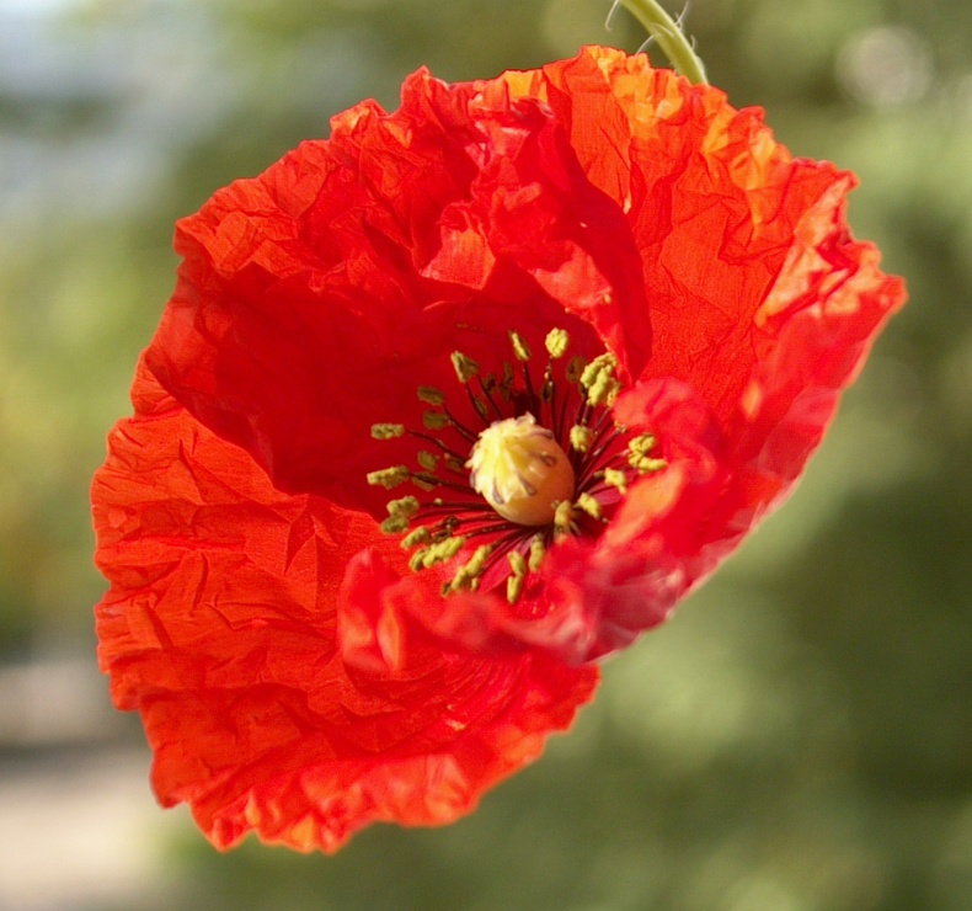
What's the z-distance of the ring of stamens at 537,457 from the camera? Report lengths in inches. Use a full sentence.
The camera sees the ring of stamens at 537,457 at a depth of 6.8 inches.
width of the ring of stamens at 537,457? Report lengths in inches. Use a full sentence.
The ring of stamens at 537,457 measures 0.9 inches across.
